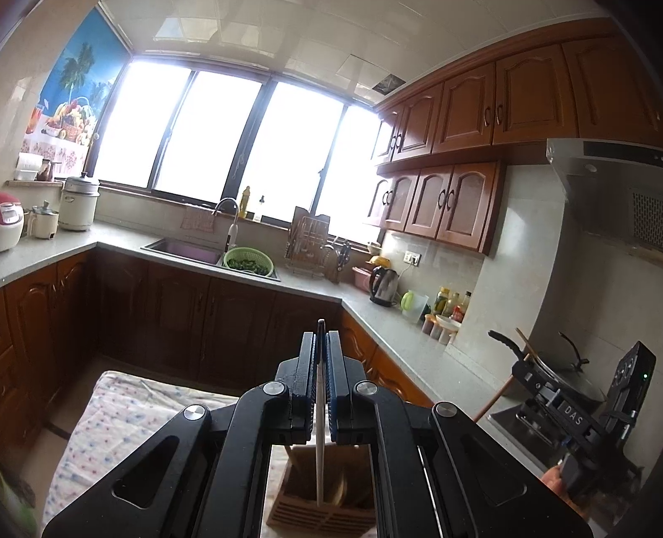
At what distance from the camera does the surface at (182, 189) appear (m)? The camera is 1.687 metres from the surface at (182, 189).
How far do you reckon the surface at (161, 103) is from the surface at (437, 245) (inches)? Looks like 93.0 inches.
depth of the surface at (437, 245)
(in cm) 159.1 centimetres from the camera.
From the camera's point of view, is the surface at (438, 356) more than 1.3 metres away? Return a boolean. False
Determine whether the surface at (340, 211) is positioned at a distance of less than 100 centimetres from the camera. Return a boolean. False
